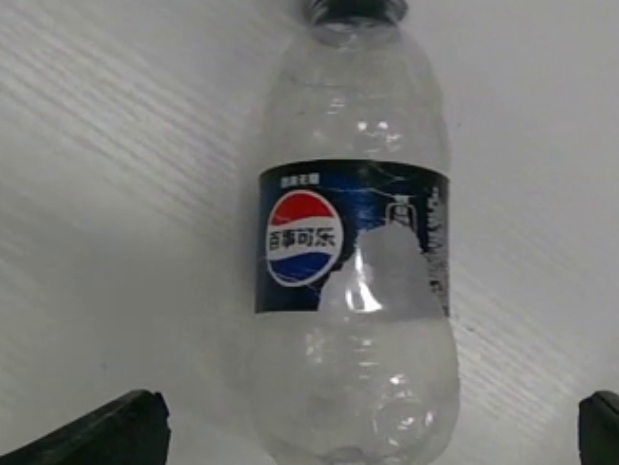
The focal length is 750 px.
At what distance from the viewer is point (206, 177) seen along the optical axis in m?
0.24

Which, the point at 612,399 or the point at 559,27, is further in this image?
the point at 559,27

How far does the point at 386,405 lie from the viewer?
0.20 metres

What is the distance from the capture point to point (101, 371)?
23.6cm

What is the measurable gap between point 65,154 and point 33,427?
83 mm

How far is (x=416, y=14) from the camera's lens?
0.854ft

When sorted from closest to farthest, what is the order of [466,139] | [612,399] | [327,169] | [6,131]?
[612,399] → [327,169] → [6,131] → [466,139]

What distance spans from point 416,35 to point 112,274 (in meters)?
0.13

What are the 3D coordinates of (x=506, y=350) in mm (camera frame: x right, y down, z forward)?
(73, 44, 269)

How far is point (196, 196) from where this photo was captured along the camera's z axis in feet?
0.80

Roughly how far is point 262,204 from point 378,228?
3.5 cm

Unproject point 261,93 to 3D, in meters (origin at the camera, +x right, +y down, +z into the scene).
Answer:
(-0.015, -0.044, 0.248)

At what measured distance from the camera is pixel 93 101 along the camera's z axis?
23.6 centimetres

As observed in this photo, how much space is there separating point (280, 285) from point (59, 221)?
0.249 ft

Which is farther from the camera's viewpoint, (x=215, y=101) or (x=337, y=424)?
(x=215, y=101)

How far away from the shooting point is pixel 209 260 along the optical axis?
244mm

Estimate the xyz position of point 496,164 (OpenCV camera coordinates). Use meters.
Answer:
(0.068, -0.025, 0.268)

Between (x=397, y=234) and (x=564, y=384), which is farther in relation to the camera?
(x=564, y=384)

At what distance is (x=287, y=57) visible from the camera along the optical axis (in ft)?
0.75

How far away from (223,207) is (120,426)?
12.2 centimetres

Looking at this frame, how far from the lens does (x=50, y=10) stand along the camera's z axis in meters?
0.23

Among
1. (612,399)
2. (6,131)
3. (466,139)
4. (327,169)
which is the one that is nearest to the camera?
(612,399)

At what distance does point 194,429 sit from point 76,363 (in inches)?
1.65
